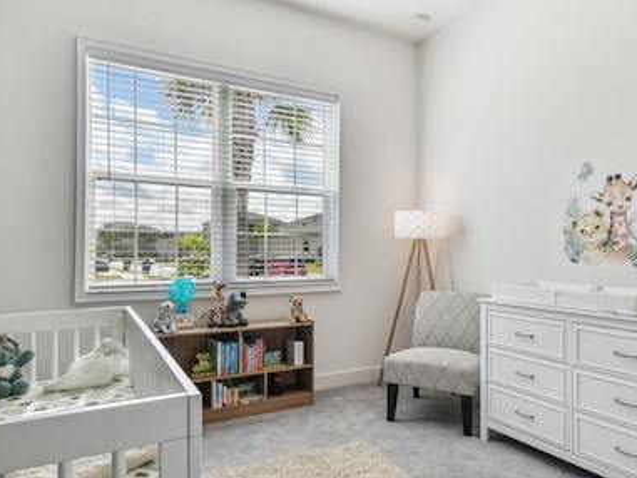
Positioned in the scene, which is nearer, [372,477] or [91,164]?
[372,477]

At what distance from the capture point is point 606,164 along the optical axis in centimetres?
252

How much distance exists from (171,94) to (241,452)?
7.16 feet

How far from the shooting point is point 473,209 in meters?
3.35

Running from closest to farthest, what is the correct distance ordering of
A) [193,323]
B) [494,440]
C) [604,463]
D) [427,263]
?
[604,463] → [494,440] → [193,323] → [427,263]

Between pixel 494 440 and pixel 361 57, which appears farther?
pixel 361 57

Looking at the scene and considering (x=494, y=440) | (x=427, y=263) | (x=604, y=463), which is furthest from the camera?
(x=427, y=263)

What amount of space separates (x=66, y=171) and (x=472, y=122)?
2.67 metres

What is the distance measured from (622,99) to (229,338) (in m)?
2.64

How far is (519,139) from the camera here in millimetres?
3023

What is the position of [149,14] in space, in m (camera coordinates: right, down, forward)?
(-1.03, -1.37, 2.98)

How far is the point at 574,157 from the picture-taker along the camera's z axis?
8.80ft

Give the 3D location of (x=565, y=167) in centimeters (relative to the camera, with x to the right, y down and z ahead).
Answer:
(144, -41, 272)

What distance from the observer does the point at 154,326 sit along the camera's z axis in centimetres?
280

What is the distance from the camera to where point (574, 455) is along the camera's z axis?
6.69 ft

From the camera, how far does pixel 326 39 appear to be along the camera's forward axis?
354cm

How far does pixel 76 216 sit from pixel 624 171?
9.85ft

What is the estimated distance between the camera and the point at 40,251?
2.65 m

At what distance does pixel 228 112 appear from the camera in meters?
3.21

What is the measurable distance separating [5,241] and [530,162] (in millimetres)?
3074

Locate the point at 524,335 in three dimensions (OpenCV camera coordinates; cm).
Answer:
(103, 48, 230)

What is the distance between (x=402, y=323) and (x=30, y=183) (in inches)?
108
